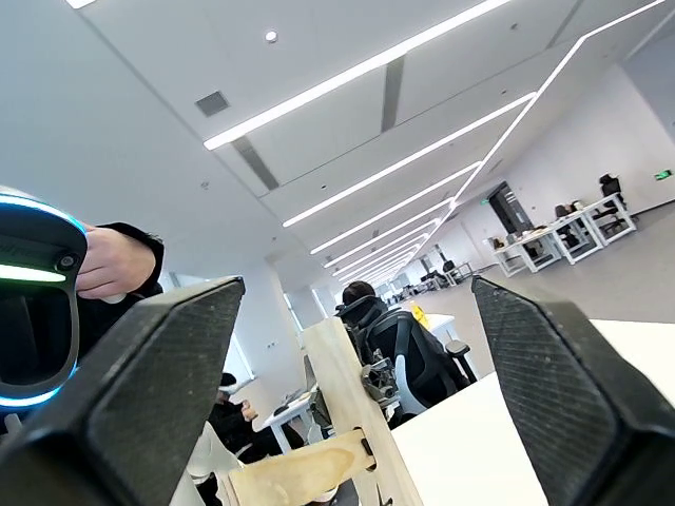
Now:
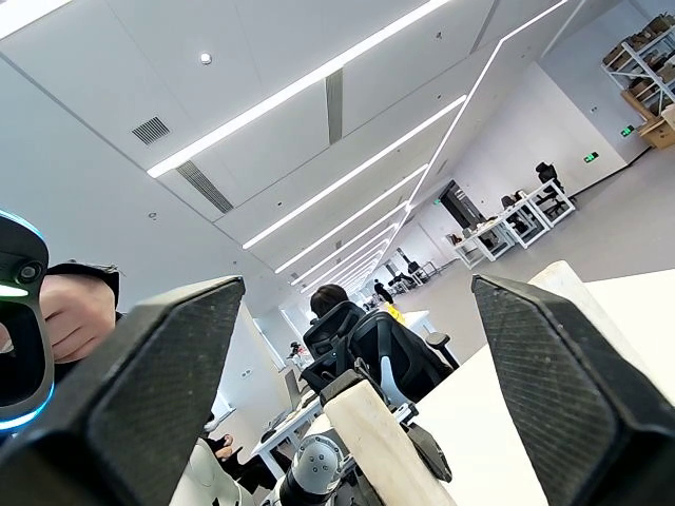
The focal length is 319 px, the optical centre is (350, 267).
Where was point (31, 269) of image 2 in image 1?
[70, 258]
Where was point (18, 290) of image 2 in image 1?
[57, 275]
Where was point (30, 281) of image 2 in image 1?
[68, 269]
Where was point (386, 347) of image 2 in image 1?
[403, 346]
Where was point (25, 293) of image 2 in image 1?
[63, 278]
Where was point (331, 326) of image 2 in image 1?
[354, 316]
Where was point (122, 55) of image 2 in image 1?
[192, 28]
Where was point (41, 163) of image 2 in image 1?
[110, 125]
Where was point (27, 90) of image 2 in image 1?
[103, 54]
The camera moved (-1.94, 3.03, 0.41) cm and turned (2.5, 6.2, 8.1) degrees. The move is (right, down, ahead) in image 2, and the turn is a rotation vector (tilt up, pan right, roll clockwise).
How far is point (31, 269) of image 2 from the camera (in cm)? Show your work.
In image 1: (70, 258)
Lens distortion: small
Corrected for the turn = (70, 258) rotated by (-2.5, -6.2, -8.1) degrees = (4, 318)
Disparity in y = 318 − 269 = 49 px
Pixels from centre = 318 − 267 = 51 px
Depth = (focal length × move down − pixels from centre × move ahead) / disparity = (319 × 3.03 − 51 × 0.41) / 49 = (966.57 − 20.91) / 49 = 945.66 / 49 = 19.3 cm
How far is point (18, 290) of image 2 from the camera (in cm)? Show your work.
In image 1: (57, 275)
Lens distortion: small
Corrected for the turn = (57, 275) rotated by (-2.5, -6.2, -8.1) degrees = (-10, 340)
Disparity in y = 340 − 290 = 50 px
Pixels from centre = 340 − 267 = 73 px
Depth = (focal length × move down − pixels from centre × move ahead) / disparity = (319 × 3.03 − 73 × 0.41) / 50 = (966.57 − 29.93) / 50 = 936.64 / 50 = 18.7 cm
